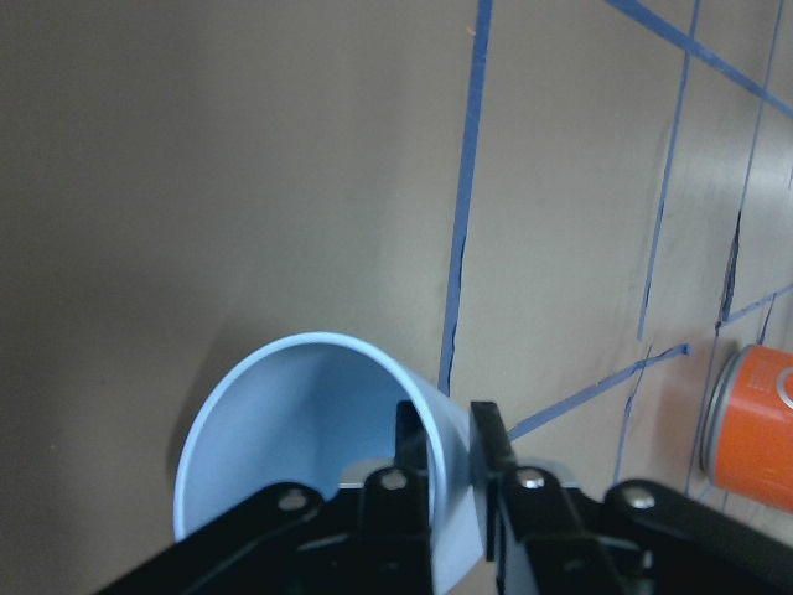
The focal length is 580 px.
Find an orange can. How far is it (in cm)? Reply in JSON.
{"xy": [747, 436], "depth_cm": 63.0}
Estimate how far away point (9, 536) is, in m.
0.14
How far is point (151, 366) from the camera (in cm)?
15.8
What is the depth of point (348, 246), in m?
0.20
